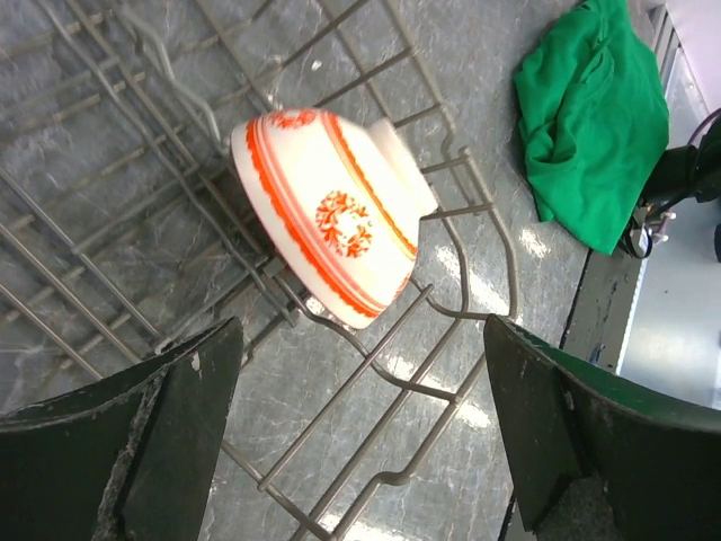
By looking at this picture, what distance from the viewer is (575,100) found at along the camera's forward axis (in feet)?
1.304

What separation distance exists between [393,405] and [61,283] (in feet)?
0.557

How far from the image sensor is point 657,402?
77mm

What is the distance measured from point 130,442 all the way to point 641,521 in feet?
0.284

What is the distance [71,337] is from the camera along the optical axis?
19.8 centimetres

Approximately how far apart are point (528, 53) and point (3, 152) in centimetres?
43.2

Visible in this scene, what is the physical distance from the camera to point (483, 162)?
15.07 inches

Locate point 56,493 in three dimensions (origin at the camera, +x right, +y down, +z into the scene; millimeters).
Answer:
(-43, 31, 61)

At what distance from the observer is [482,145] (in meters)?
0.382

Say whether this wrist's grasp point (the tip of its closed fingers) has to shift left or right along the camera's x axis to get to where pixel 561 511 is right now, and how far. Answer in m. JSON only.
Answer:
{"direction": "right", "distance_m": 0.042}

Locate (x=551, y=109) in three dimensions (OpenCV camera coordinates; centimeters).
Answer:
(16.7, -14.7, 39.6)

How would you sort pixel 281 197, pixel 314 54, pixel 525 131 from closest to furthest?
1. pixel 281 197
2. pixel 314 54
3. pixel 525 131

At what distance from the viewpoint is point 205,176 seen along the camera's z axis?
0.232 meters

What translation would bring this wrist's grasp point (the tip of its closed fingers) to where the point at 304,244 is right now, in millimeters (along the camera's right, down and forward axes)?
(-22, -29, 17)

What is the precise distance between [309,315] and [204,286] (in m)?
0.061

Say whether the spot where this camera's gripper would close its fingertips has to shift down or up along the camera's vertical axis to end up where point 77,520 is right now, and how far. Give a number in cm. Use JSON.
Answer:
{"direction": "down", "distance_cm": 1.9}

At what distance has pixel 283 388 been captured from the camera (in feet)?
0.858

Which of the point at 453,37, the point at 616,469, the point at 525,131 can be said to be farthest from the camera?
the point at 525,131

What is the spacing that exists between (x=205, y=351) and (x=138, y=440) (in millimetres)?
36

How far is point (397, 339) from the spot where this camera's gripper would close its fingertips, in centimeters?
17.1

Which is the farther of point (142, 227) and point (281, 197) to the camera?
point (142, 227)

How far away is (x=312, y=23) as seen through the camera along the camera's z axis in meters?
0.281

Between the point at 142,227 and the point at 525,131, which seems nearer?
the point at 142,227

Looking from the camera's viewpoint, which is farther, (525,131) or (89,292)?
(525,131)

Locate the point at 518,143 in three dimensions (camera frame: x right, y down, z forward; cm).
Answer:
(14.3, -12.1, 41.6)

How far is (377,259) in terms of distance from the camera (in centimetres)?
18.0

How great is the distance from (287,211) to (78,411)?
4.09 inches
